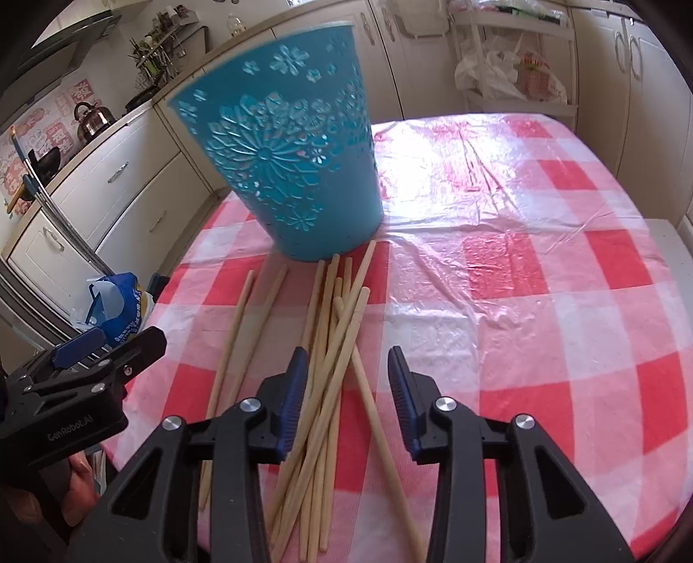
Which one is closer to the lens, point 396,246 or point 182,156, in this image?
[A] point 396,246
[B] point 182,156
[A]
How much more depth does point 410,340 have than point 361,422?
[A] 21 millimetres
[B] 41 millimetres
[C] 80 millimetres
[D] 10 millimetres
[A]
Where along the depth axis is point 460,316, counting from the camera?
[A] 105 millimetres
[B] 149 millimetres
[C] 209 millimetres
[B]
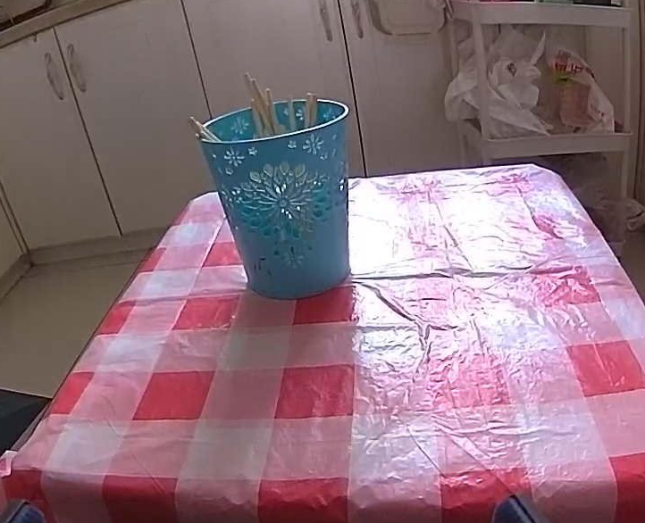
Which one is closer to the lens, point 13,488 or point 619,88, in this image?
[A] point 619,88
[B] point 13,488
[B]
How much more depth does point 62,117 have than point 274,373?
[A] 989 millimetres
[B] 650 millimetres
[A]
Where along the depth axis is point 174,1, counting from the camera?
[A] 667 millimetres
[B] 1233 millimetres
[B]
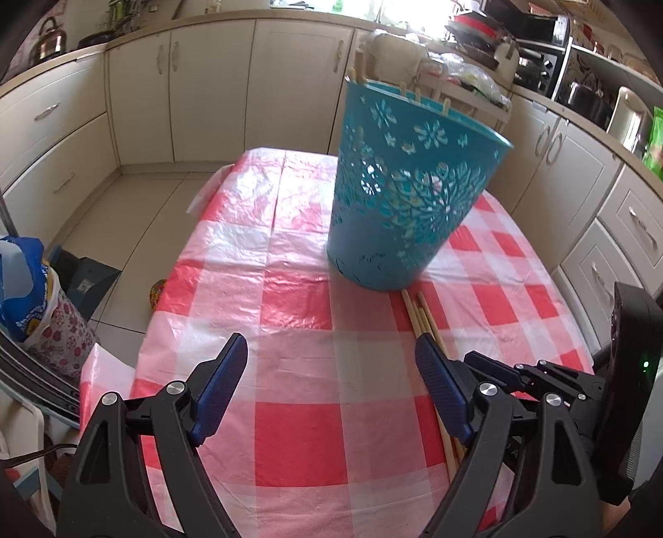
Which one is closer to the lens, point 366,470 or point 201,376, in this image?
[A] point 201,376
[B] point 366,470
[A]
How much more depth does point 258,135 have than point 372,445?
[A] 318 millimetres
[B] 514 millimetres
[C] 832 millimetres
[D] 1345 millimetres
[C]
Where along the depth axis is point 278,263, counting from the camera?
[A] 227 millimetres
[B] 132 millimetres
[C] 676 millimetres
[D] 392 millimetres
[A]
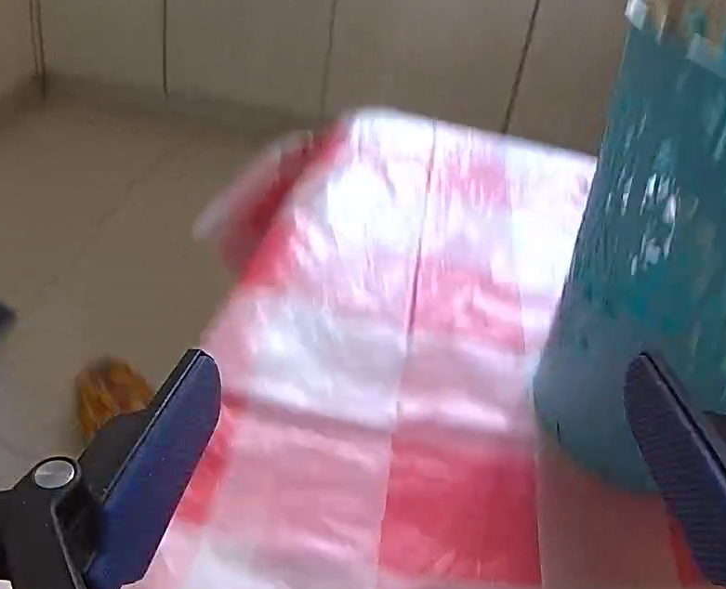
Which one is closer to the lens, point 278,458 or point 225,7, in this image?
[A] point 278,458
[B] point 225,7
[A]
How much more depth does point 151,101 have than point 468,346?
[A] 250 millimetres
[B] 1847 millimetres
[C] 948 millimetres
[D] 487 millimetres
[C]
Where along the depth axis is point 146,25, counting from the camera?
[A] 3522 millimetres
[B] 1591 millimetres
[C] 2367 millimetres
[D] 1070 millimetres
[D]
